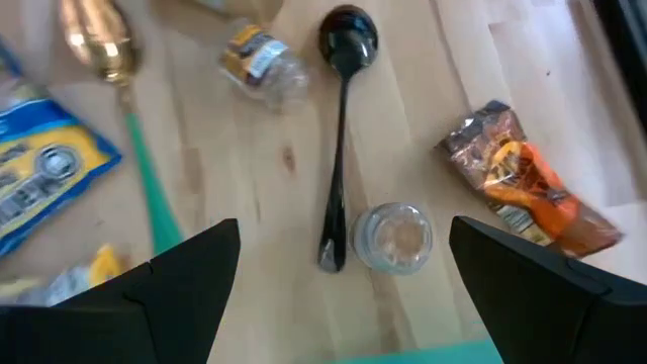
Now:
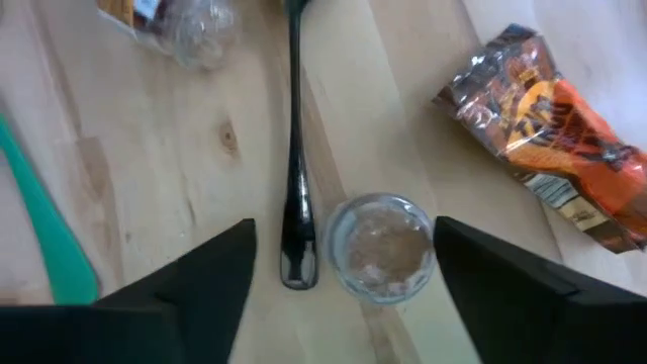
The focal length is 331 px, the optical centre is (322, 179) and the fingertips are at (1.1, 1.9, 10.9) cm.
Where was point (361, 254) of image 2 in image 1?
[385, 237]
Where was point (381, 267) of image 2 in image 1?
[398, 246]
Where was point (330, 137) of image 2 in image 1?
[361, 165]
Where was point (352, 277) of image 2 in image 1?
[379, 252]
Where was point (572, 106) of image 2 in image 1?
[532, 160]
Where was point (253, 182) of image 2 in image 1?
[304, 192]
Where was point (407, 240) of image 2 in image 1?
[415, 231]
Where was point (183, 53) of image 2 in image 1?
[273, 100]
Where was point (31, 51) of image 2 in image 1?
[162, 90]
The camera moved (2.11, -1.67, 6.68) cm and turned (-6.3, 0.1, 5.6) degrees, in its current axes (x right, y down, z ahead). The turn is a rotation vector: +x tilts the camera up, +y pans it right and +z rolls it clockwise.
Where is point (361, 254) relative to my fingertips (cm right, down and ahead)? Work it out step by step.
Same point in image 1: (385, 237)
Lens distortion: small
Without the rotation = (385, 237) rotated by (6.3, -0.1, -5.6) degrees = (387, 194)
Parallax in y = 194 - 254 = -60 px
Pixels from centre = 194 - 179 = 15 px
Depth = (focal length * move down - pixels from centre * move ahead) / parallax = (331 * (-1.67) - 15 * 6.68) / (-60) = (-552.77 - 100.2) / (-60) = -652.97 / (-60) = 10.9 cm
Right of the camera = (x - centre x) * depth / focal length = (361 - 322) * 10.9 / 331 = 1.3 cm
Down from the camera = (y - centre y) * depth / focal length = (254 - 179) * 10.9 / 331 = 2.5 cm
From the fingertips = (right, down, depth) - fingertips = (1.3, 2.5, 10.9) - (1.1, 1.9, 10.9) = (0.2, 0.6, 0.0) cm
Between the fingers? yes
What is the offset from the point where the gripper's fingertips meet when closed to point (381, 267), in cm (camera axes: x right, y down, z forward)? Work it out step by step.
Same point in image 1: (398, 246)
Lens distortion: small
Without the rotation = (398, 246) rotated by (6.3, -0.1, -5.6) degrees = (401, 201)
Parallax in y = 201 - 267 = -66 px
Pixels from centre = 201 - 179 = 22 px
Depth = (focal length * move down - pixels from centre * move ahead) / parallax = (331 * (-1.67) - 22 * 6.68) / (-66) = (-552.77 - 146.96) / (-66) = -699.73 / (-66) = 10.6 cm
Right of the camera = (x - centre x) * depth / focal length = (381 - 322) * 10.6 / 331 = 1.9 cm
Down from the camera = (y - centre y) * depth / focal length = (267 - 179) * 10.6 / 331 = 2.8 cm
From the fingertips = (right, down, depth) - fingertips = (1.9, 2.8, 10.6) - (1.1, 1.9, 10.9) = (0.8, 0.9, -0.3) cm
Between the fingers? yes
